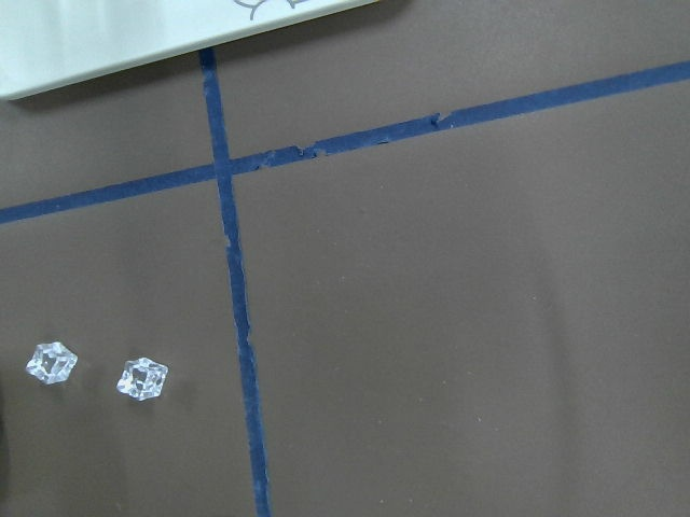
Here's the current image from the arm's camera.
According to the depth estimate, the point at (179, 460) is 29 cm from the camera.
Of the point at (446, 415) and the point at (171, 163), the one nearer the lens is the point at (446, 415).
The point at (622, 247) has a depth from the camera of 26 cm.
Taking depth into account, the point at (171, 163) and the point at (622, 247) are 26 cm apart.
